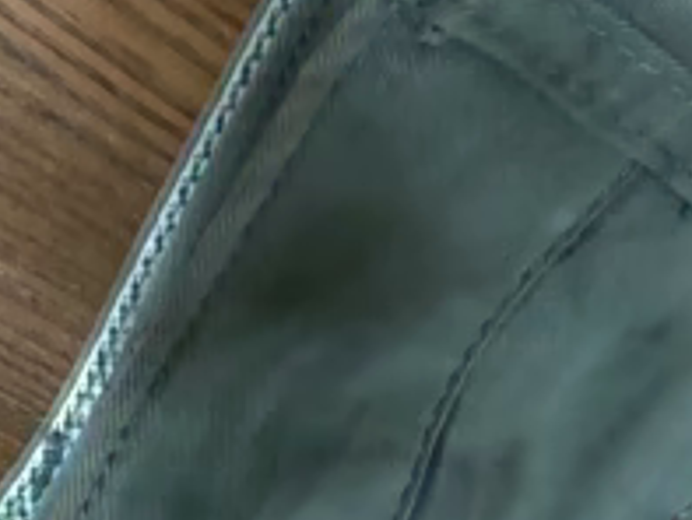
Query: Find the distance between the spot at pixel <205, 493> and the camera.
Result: 6.2 in
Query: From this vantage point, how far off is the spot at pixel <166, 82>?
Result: 5.2 in
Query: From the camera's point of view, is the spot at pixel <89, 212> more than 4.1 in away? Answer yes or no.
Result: yes
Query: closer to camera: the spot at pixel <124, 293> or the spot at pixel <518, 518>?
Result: the spot at pixel <124, 293>
